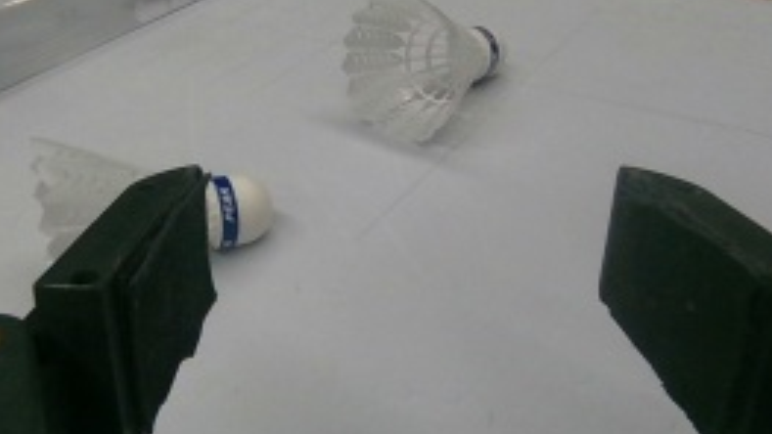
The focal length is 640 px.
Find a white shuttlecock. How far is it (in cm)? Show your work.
Position in the image: (415, 60)
Endpoints: (384, 129), (439, 12)
Size in pixels = √((439 − 384)² + (129 − 12)²) = 129 px
Actual size ≈ 5.5 cm
Distance from the camera = focal length × actual size ÷ size in pixels = 640 × 5.5 ÷ 129 = 27.3 cm
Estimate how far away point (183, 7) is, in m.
0.445
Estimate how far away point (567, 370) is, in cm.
17.6
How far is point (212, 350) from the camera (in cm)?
19.6
